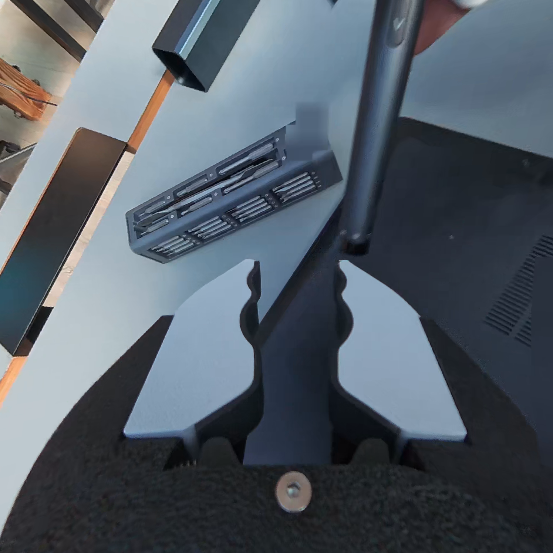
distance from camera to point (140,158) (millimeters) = 323
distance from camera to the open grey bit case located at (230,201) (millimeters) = 215
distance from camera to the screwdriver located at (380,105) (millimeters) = 100
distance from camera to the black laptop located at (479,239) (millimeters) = 166
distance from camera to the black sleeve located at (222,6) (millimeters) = 280
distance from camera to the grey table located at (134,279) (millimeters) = 287
